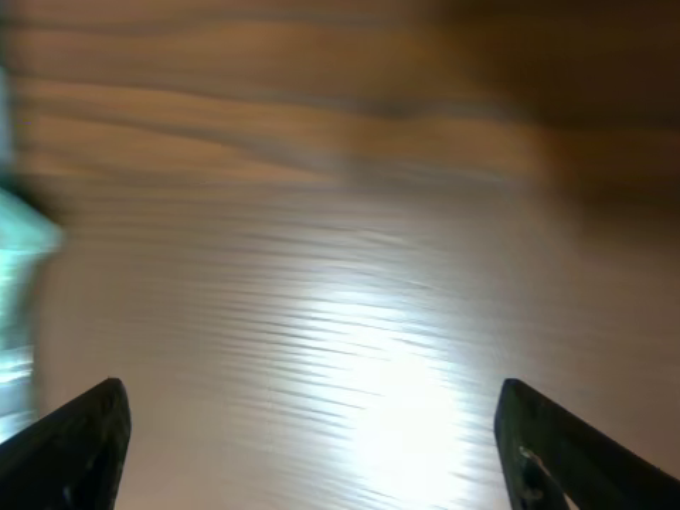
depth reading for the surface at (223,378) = 19 cm
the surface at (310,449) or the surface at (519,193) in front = The surface at (519,193)
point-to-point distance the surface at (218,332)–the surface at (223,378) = 2 cm
